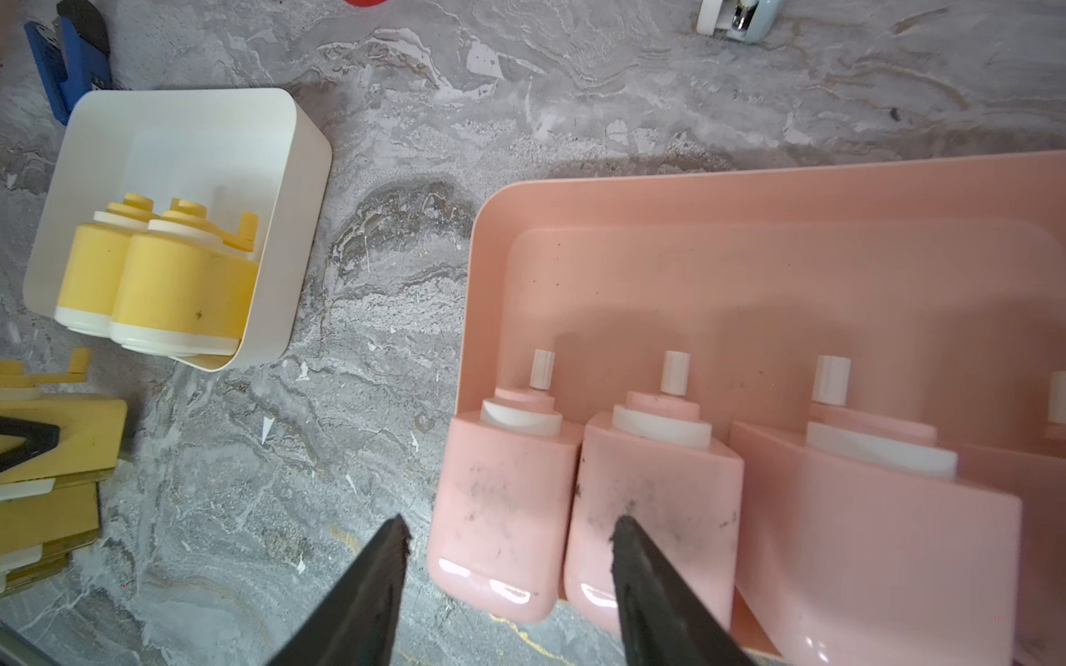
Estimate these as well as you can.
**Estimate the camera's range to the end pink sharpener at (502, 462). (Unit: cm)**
14.0cm

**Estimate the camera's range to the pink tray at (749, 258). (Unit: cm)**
19.5cm

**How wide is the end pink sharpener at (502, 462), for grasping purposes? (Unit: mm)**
52mm

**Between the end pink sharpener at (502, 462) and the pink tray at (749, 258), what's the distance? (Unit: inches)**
6.3in

